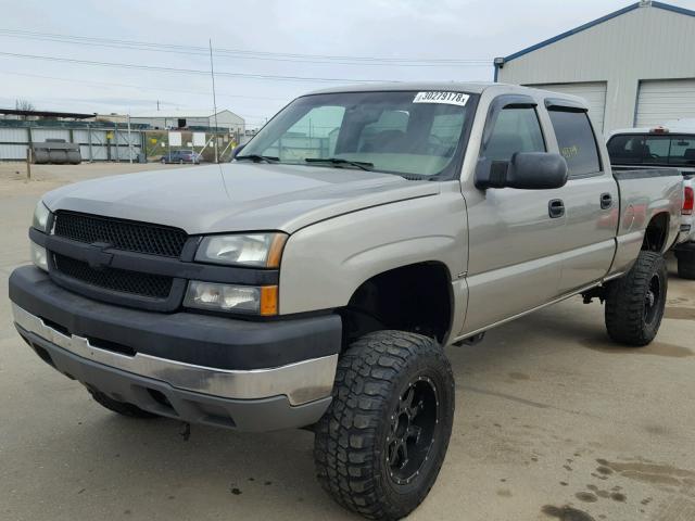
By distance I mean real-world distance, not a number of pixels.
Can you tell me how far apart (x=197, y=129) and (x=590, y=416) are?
52.9m

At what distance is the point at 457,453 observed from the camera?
11.0 feet

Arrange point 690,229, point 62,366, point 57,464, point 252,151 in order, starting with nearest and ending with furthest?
point 62,366
point 57,464
point 252,151
point 690,229

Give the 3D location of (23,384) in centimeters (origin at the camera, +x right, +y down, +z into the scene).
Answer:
(-208, 80, 414)

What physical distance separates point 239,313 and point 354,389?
0.56m

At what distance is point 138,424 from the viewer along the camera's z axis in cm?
363

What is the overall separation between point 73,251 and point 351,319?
1.26 metres

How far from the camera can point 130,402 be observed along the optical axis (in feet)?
8.24

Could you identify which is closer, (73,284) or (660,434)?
(73,284)

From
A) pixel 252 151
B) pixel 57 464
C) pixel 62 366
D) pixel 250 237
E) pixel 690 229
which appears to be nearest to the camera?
pixel 250 237

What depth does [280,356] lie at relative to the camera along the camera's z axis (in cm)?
221

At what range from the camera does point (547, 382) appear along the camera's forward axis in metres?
4.42

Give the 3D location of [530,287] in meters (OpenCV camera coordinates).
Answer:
(1.03, 0.15, 3.64)

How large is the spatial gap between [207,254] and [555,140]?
255cm

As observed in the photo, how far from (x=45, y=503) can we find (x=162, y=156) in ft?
147

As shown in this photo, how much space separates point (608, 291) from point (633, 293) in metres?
0.18

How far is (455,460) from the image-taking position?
128 inches

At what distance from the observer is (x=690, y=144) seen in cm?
823

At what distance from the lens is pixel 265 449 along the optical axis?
11.0 feet

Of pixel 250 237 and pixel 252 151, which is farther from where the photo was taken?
pixel 252 151

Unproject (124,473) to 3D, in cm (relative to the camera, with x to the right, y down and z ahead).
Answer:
(-107, 102, 310)

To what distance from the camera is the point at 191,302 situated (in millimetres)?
2312

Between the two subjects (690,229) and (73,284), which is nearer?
(73,284)
